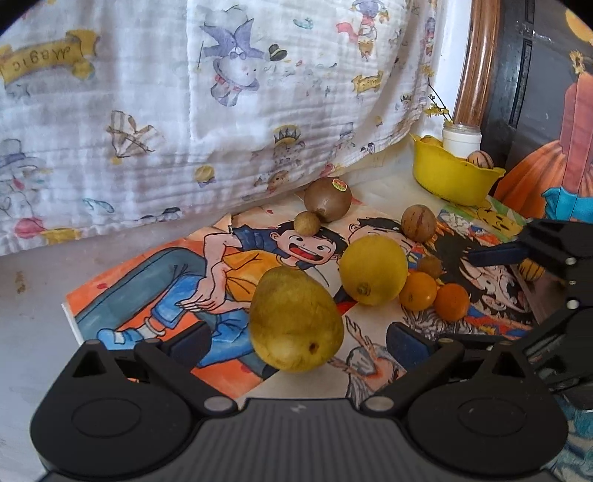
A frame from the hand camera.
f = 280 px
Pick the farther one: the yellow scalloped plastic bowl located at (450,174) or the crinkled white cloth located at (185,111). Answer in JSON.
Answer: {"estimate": "yellow scalloped plastic bowl"}
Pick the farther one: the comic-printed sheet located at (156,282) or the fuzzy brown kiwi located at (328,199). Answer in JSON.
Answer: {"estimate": "fuzzy brown kiwi"}
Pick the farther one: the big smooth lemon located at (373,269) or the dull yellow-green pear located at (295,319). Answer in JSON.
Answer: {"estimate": "big smooth lemon"}
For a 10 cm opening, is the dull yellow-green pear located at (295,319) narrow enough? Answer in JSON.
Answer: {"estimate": true}
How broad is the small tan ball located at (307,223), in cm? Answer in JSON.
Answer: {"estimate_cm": 2.7}
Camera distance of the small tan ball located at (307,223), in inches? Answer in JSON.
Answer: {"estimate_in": 11.0}
